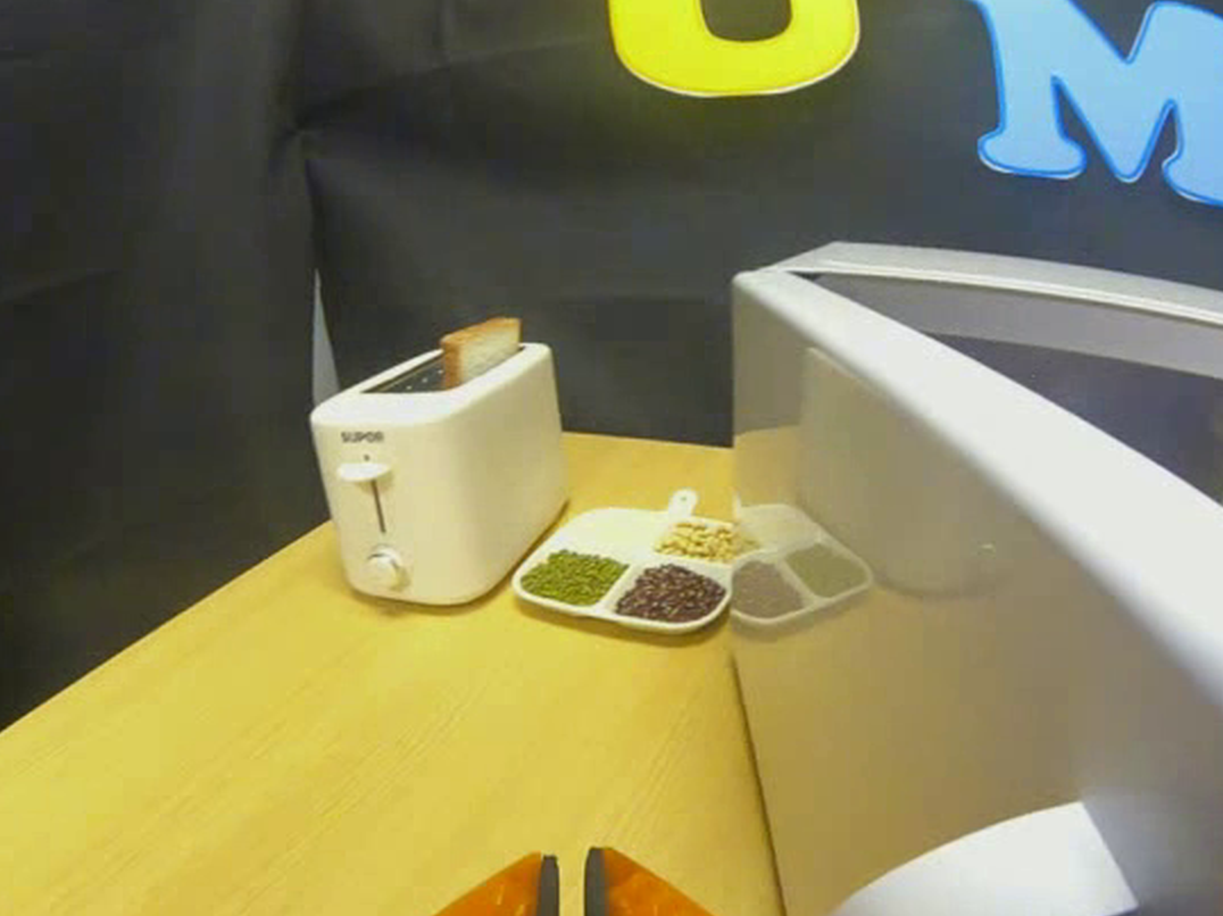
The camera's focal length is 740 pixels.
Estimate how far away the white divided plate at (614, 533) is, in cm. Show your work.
Actual span ≈ 13.5 cm
Opposite edges: (519, 597), (692, 559)
Span in pixels = √((692 − 519)² + (597 − 559)²) = 177 px
Distance = focal length × actual span ÷ span in pixels = 740 × 13.5 ÷ 177 = 56.4 cm
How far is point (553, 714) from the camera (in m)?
0.418
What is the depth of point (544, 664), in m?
0.465
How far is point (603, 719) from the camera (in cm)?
41.0
